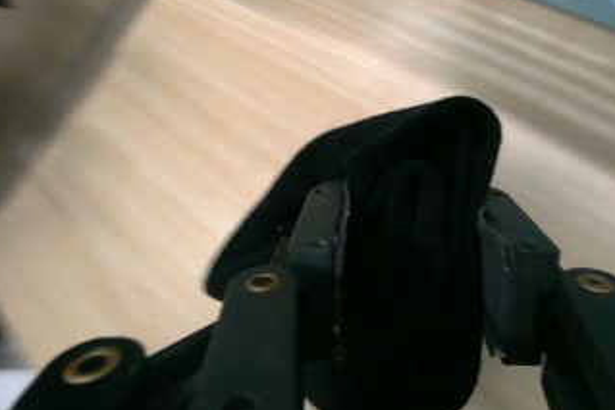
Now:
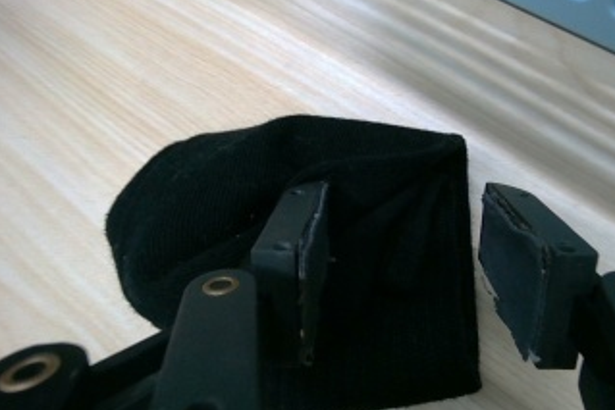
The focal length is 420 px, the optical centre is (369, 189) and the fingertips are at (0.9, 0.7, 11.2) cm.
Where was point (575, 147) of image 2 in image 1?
out of view
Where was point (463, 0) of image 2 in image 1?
[556, 26]
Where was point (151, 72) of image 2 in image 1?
[264, 105]
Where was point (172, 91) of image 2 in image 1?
[284, 121]
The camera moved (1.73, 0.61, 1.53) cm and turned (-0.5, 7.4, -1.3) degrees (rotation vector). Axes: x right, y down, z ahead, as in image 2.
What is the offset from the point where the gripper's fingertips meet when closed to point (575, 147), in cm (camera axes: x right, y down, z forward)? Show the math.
Match in image 1: out of view, so can't triangulate
Estimated depth ≈ 12.8 cm
Right of the camera = (x - centre x) * depth / focal length = (575 - 369) * 12.8 / 420 = 6.3 cm
Down from the camera = (y - centre y) * depth / focal length = (147 - 189) * 12.8 / 420 = -1.3 cm
From the fingertips = (right, down, depth) - fingertips = (6.3, -1.3, 12.8) - (0.9, 0.7, 11.2) = (5.4, -2.0, 1.6) cm
Is that point where the fingertips would close? no
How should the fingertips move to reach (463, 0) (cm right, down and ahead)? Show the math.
Match in image 1: (556, 26)
Lens distortion: small
With the camera's turn undone = (556, 26) rotated by (0.5, -7.4, 1.3) degrees = (498, 33)
Parallax in x = 498 - 463 = 35 px
Pixels from centre = 498 - 369 = 129 px
Depth = (focal length * move right - pixels from centre * move ahead) / parallax = (420 * 1.73 - 129 * 1.53) / 35 = (726.6 - 197.37) / 35 = 529.23 / 35 = 15.1 cm
Right of the camera = (x - centre x) * depth / focal length = (463 - 369) * 15.1 / 420 = 3.4 cm
Down from the camera = (y - centre y) * depth / focal length = (0 - 189) * 15.1 / 420 = -6.8 cm
From the fingertips = (right, down, depth) - fingertips = (3.4, -6.8, 15.1) - (0.9, 0.7, 11.2) = (2.5, -7.5, 3.9) cm
Is that point where the fingertips would close? no
